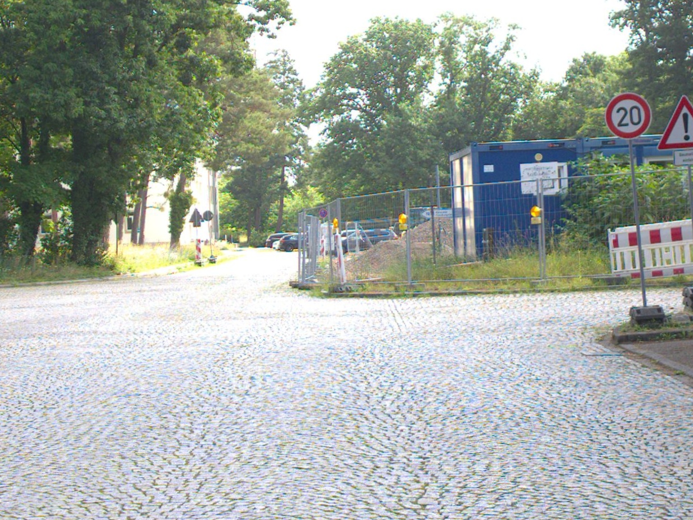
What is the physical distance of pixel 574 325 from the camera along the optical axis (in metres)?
27.8

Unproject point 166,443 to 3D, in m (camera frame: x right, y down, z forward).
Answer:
(-1.28, 1.29, 13.68)

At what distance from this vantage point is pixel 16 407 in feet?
53.7

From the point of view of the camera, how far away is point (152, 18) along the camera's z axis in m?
70.2

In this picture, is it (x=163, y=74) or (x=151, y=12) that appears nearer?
(x=151, y=12)

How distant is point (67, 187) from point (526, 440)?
60.1 meters

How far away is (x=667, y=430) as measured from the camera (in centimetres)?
1434

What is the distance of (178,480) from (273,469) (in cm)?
72

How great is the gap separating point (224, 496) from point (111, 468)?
1.47 meters

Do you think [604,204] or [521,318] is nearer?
[521,318]

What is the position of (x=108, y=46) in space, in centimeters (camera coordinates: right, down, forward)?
(-882, -788, 7149)

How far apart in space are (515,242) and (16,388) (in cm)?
2474

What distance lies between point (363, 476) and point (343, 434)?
2.30 m

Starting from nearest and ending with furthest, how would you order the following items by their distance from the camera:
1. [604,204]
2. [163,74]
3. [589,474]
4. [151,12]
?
[589,474] → [604,204] → [151,12] → [163,74]

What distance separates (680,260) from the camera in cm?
3715

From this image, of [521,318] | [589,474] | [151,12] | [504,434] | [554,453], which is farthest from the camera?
[151,12]

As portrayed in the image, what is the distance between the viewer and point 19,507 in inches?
417

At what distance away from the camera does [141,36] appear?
77.0m

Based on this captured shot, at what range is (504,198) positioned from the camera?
4202cm

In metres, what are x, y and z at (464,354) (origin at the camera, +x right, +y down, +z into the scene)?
(1.38, 1.10, 22.72)

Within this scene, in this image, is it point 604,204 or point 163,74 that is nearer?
point 604,204

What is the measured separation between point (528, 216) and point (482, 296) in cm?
677

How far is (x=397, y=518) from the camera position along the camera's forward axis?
9.96 metres
